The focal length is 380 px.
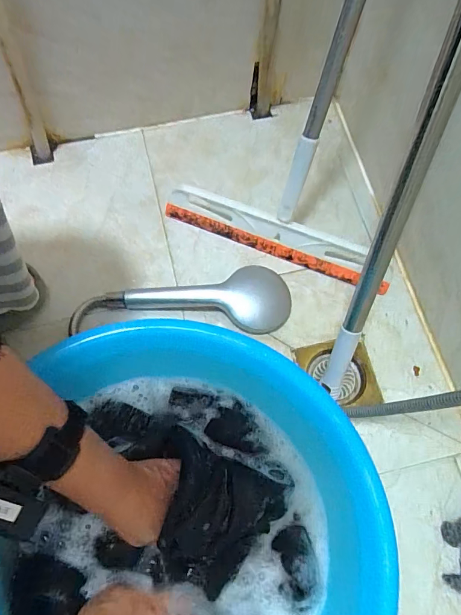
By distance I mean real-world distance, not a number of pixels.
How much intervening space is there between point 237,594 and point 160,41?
67.9cm

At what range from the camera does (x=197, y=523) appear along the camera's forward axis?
0.34 meters

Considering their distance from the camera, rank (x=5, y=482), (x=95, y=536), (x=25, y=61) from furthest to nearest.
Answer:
(x=25, y=61)
(x=95, y=536)
(x=5, y=482)

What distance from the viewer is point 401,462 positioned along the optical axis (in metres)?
0.48

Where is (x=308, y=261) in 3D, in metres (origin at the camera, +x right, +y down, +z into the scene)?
(0.109, -0.058, 0.578)

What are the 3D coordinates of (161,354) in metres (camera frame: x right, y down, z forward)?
(-0.076, 0.054, 0.405)

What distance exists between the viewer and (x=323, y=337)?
547 millimetres

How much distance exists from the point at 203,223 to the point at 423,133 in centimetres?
33.2

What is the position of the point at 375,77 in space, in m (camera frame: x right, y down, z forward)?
(0.210, -0.328, 0.639)

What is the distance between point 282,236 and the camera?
1.854 feet

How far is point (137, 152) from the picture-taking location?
65.9 cm

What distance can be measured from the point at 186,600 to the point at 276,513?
13.0 cm

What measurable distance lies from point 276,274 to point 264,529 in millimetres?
345

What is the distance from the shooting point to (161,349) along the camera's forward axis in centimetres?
40.0

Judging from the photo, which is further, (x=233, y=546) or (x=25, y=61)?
(x=25, y=61)

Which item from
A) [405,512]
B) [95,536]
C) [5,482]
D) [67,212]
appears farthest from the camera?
[67,212]

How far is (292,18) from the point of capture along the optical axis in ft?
1.84

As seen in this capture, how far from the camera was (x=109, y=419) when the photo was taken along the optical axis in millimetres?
406

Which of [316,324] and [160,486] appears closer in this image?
[160,486]

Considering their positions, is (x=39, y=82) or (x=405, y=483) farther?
(x=39, y=82)

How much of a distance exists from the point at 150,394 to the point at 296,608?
0.26 metres

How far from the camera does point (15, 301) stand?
445mm

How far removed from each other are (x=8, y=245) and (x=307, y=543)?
16.31 inches
